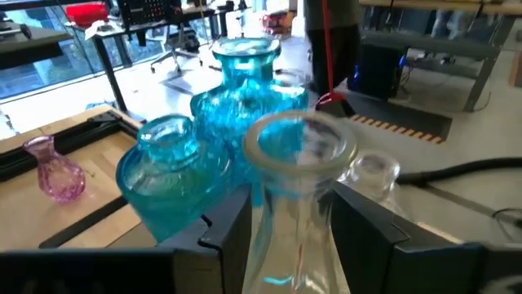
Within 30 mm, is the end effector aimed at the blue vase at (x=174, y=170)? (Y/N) N
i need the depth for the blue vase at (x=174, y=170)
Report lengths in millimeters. About 143 mm from the camera.
